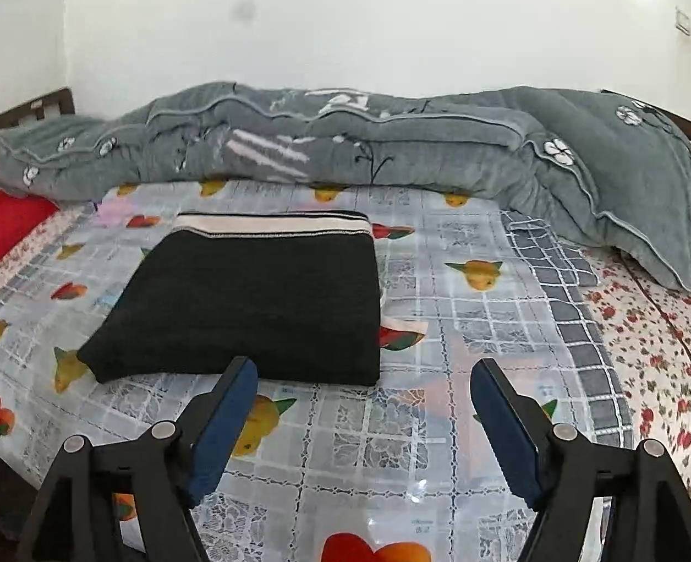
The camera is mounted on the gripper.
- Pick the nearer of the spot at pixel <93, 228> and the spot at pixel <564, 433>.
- the spot at pixel <564, 433>
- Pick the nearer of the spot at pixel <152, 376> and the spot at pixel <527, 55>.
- the spot at pixel <152, 376>
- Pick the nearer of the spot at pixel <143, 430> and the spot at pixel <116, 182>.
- the spot at pixel <143, 430>
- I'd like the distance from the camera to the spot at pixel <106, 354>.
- 28.9 centimetres
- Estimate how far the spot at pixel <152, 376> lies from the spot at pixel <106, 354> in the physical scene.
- 5.9 centimetres
